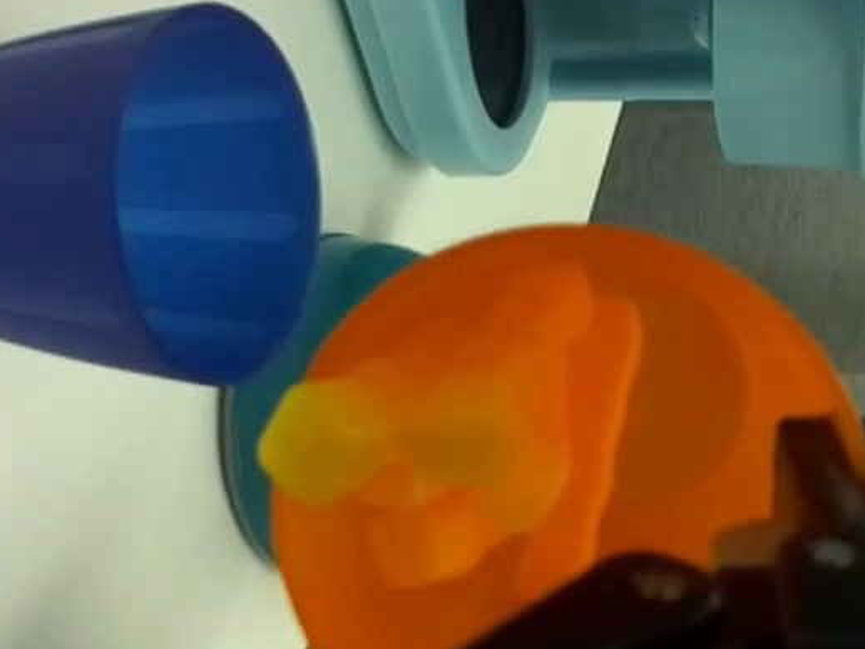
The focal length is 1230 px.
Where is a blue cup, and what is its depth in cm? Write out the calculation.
Pixel: (69, 183)
Edges: (41, 349), (103, 22)
Apparent span = sqrt((103 - 41)^2 + (349 - 22)^2) = 333 px
Real span ≈ 6.6 cm
Depth = focal length * real span / apparent span = 1230 * 6.6 / 333 = 24.4 cm
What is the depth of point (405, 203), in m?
0.538
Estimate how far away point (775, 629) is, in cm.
12.3
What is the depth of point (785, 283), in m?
1.111
